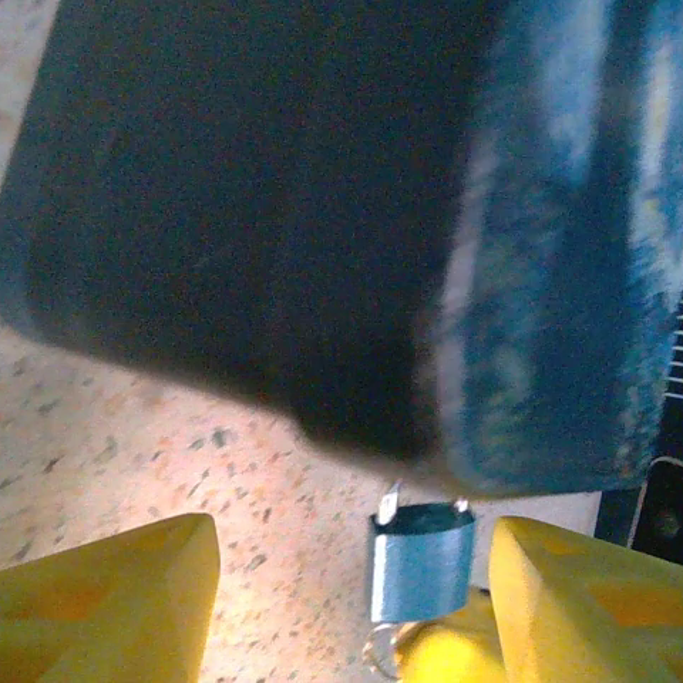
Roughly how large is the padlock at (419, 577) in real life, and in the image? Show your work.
True size ≈ 2.7 cm
Edge pixels: (418, 621), (422, 506)
Apparent size = √((422 - 418)² + (621 - 506)²) = 115 px
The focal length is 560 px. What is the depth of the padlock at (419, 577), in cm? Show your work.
Distance from the camera = focal length · true size / apparent size = 560 · 2.7 / 115 = 13.1 cm
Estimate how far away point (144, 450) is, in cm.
10.7
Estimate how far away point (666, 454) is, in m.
0.625
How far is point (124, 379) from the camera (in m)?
0.101
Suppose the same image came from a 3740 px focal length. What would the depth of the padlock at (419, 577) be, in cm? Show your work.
Distance from the camera = focal length · true size / apparent size = 3740 · 2.7 / 115 = 87.8 cm
